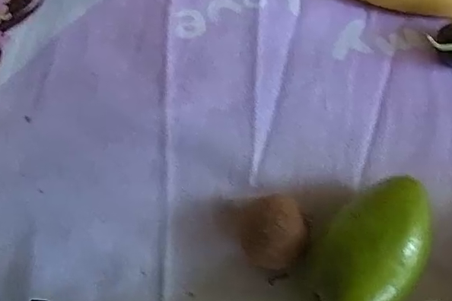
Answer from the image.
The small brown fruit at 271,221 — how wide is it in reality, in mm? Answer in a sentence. The small brown fruit at 271,221 has a width of 22 millimeters.
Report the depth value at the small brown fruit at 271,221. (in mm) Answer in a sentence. The distance between the lens and the small brown fruit at 271,221 is 147 millimeters.
